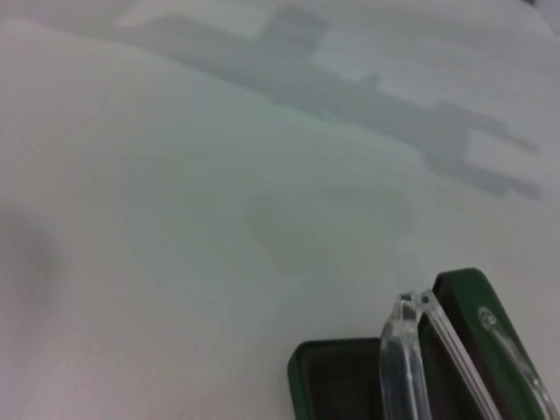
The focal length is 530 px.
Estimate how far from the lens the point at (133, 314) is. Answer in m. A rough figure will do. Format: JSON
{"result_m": 0.26}
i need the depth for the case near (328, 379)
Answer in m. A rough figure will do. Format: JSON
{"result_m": 0.24}
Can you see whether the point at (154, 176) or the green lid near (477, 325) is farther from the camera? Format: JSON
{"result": "point at (154, 176)"}
